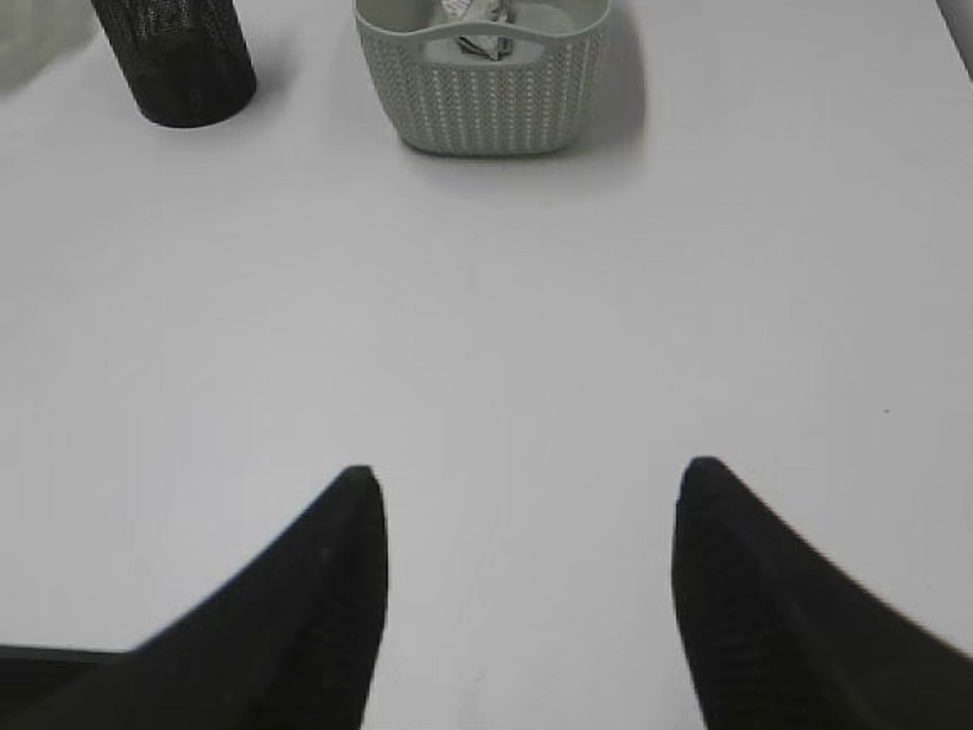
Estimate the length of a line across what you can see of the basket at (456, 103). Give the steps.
Real size ≈ 12.9 cm
Edges: (370, 69), (599, 69)
Size in the image = 599 - 370 = 229 px
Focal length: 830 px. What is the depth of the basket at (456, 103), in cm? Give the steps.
Distance from the camera = focal length · real size / size in the image = 830 · 12.9 / 229 = 46.8 cm
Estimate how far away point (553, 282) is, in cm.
45.1
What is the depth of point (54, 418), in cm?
39.8
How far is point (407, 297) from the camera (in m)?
0.444
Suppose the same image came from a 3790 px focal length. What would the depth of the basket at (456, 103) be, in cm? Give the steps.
Distance from the camera = focal length · real size / size in the image = 3790 · 12.9 / 229 = 213.5 cm
